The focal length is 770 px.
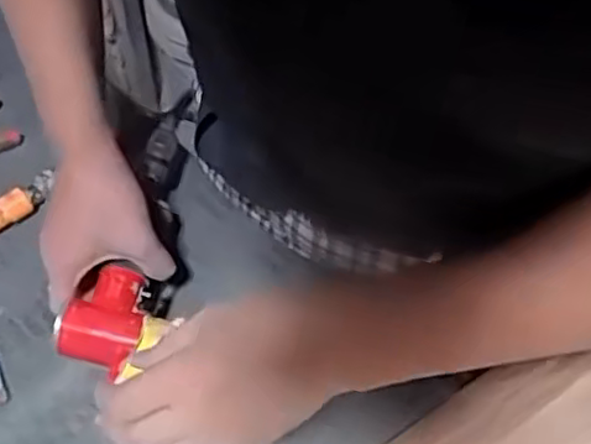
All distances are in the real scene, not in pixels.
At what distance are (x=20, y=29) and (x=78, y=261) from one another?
0.157 metres

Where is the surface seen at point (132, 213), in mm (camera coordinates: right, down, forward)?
(-109, -5, 513)

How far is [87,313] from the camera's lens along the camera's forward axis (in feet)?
1.693

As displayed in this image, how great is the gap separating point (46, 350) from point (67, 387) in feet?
0.127

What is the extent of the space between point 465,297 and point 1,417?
34.5 centimetres

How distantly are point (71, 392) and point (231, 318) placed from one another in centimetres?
21.5

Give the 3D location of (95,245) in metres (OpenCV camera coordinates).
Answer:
(-0.136, 0.017, 0.519)

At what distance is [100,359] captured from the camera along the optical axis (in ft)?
1.667

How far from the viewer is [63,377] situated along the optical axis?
53.6 centimetres

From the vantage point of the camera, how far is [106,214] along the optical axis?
510 mm

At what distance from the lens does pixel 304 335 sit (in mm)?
374

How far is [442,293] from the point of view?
35.7cm

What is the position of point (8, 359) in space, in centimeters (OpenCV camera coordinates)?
(-21.0, 10.0, 54.9)

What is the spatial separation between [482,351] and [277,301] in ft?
0.329

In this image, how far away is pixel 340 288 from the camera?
37.5cm

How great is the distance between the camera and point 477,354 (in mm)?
344

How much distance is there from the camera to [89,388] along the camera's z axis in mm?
528

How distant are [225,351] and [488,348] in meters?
0.124
